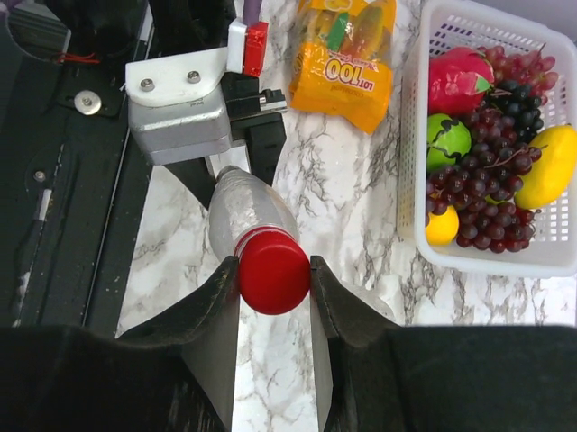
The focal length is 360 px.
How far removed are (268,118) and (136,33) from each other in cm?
33.3

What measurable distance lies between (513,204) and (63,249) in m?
0.576

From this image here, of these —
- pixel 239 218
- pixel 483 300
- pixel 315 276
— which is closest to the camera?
pixel 315 276

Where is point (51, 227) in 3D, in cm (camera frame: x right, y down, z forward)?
(-27.0, 1.1, 39.6)

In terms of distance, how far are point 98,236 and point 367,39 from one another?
41.2cm

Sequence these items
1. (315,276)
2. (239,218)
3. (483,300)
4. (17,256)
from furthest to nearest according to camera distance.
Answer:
(483,300), (17,256), (239,218), (315,276)

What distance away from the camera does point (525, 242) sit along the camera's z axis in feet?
1.637

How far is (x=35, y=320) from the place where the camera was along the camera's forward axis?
384mm

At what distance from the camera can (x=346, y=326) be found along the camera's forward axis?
0.254 ft

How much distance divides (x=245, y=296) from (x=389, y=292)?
407 millimetres

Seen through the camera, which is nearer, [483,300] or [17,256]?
[17,256]

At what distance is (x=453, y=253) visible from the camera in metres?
0.485

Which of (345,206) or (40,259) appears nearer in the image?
(40,259)

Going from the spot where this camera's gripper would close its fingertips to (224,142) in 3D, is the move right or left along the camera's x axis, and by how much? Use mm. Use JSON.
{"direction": "left", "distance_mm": 24}

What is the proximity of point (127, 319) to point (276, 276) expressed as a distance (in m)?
0.342

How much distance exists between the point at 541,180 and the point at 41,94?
2.084 ft

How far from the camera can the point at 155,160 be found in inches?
6.36

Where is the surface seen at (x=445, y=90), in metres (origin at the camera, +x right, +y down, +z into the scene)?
(0.205, -0.169, 0.465)

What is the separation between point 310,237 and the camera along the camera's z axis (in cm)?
48.0

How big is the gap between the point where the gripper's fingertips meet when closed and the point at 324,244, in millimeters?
339

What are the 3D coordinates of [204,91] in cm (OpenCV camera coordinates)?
(-3.7, -5.5, 15.2)

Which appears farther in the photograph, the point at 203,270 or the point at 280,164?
the point at 280,164

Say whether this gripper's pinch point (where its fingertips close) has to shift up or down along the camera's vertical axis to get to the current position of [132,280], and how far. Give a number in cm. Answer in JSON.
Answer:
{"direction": "down", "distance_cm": 5.4}

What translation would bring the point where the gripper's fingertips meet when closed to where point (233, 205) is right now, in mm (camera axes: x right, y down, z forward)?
(-25, -26, 43)

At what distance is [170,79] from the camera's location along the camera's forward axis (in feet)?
0.505

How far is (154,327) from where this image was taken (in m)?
0.079

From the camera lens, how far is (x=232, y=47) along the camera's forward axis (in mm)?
144
